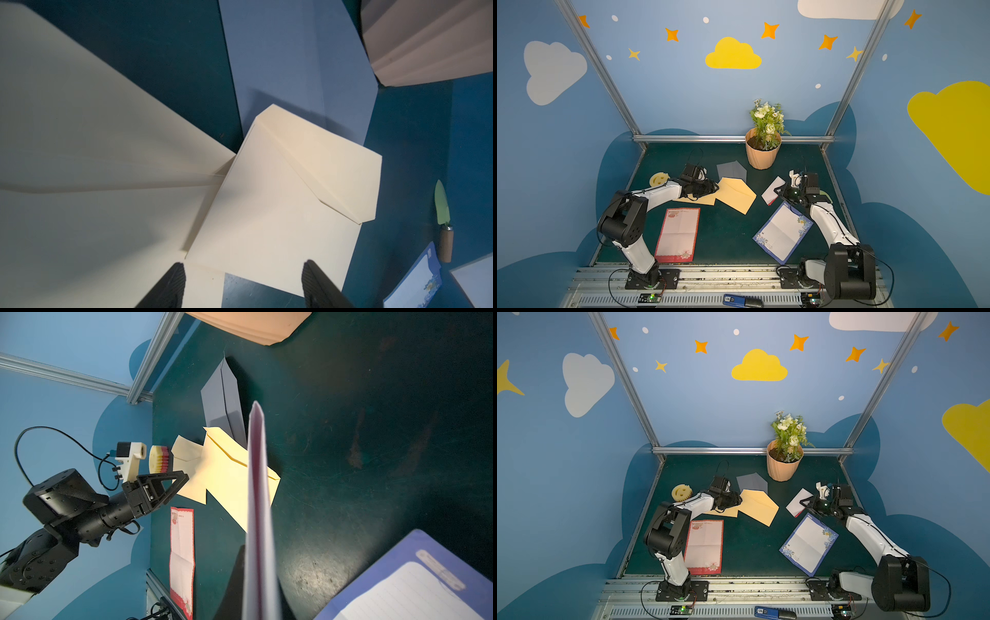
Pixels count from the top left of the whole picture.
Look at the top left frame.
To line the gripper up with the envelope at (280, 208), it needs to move 3.4 cm to the right.
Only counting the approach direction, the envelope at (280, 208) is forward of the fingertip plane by 6.2 cm.
